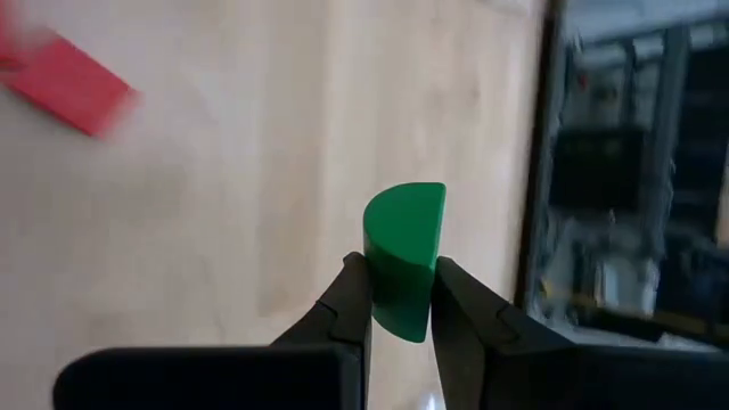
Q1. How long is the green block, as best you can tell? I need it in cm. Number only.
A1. 4.5

